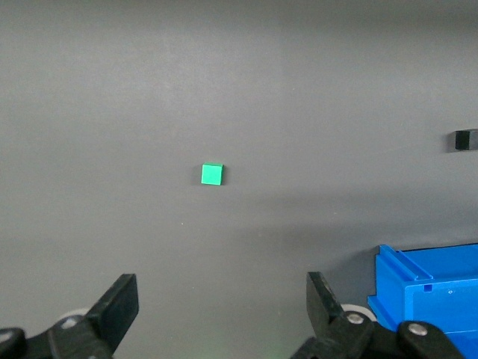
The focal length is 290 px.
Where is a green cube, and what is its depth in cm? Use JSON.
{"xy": [211, 176], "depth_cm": 53.4}
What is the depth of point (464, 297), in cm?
60.9
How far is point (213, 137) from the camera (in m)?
0.551
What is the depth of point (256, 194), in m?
0.573
